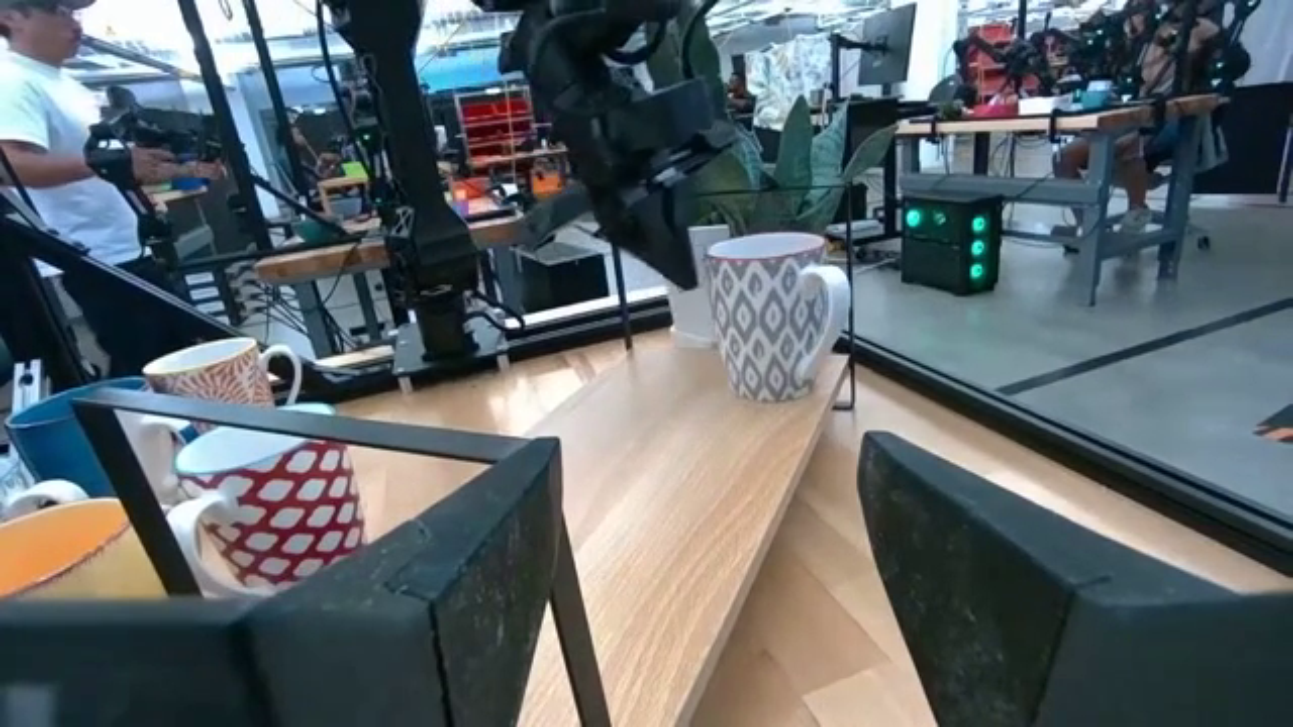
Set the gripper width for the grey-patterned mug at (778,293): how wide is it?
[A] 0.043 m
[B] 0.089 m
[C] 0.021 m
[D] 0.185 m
[B]
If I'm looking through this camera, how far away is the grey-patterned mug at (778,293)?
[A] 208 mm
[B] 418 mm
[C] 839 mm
[B]
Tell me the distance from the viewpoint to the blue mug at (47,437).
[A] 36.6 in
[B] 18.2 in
[B]
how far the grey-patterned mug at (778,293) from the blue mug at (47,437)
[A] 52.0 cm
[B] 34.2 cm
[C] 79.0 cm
[A]
